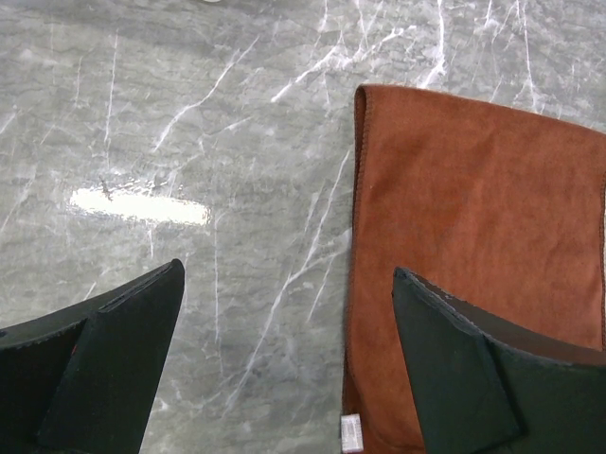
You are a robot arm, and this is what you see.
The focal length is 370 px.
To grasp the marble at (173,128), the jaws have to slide left.
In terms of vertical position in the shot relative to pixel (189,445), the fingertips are further up.
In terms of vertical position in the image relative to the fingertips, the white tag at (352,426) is further down.
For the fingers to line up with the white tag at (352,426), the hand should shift 0.047 metres right.
